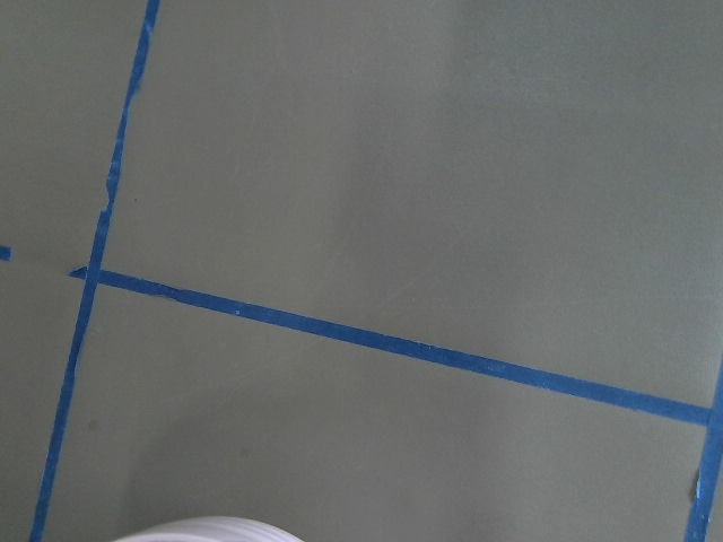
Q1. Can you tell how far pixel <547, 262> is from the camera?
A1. Approximately 30.5 cm.

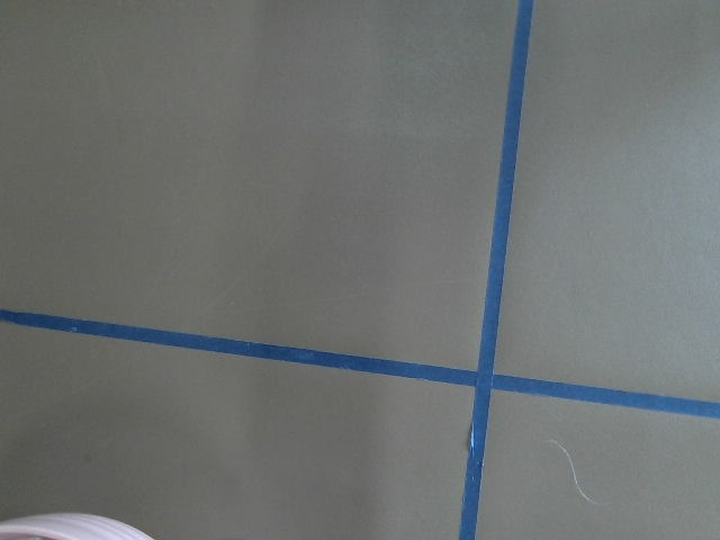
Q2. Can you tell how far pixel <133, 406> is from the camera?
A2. Approximately 35.9 cm.

